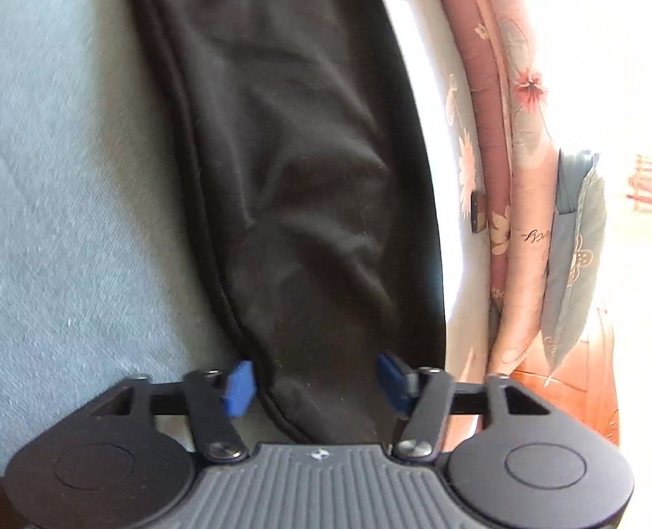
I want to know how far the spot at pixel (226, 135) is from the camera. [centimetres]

Roughly 11.5 cm from the viewpoint.

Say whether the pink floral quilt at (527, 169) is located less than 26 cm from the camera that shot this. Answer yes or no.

no

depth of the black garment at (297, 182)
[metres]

About 0.153 m from the camera.

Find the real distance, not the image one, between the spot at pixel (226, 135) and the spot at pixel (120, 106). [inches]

The distance is about 1.8 in.

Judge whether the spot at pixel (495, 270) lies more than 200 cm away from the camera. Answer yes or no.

no

